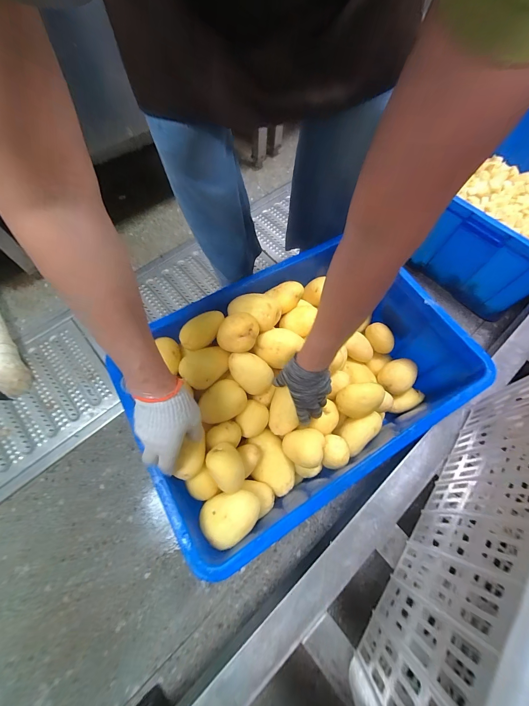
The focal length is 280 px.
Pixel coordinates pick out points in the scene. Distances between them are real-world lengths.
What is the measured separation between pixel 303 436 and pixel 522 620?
14.08 inches

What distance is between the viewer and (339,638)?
14.82 inches

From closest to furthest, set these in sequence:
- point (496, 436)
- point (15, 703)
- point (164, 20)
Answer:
point (164, 20) < point (496, 436) < point (15, 703)

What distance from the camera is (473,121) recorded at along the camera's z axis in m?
0.178

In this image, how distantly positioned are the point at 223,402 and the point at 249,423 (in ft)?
0.238

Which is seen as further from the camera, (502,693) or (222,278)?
(222,278)

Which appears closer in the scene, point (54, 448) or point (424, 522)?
point (424, 522)

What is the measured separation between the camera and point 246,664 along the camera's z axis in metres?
0.360

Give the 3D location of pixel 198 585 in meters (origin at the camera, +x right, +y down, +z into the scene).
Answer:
(-0.134, 0.469, 0.559)

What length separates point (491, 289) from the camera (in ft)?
2.613

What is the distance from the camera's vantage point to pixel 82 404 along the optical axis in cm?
71.1

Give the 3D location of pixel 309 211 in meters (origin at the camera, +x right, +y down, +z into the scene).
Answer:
(0.106, -0.333, 0.654)

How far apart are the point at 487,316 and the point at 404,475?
2.321ft

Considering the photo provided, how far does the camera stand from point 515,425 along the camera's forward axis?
35.4cm

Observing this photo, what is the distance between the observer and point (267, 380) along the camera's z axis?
528mm

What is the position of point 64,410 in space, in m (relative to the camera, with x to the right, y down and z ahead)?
(-0.505, 0.145, 0.701)

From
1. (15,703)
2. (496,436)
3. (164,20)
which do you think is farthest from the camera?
(15,703)

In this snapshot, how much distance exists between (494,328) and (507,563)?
0.837m

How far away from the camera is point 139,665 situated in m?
0.510

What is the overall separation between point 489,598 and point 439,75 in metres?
0.386

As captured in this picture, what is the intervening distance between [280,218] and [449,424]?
0.831 metres

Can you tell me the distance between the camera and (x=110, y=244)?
266 millimetres

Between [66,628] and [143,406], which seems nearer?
[143,406]
